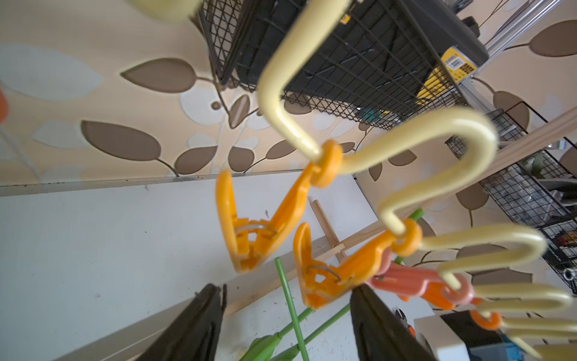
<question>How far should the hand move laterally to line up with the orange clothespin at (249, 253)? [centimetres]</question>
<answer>left by 1.6cm</answer>
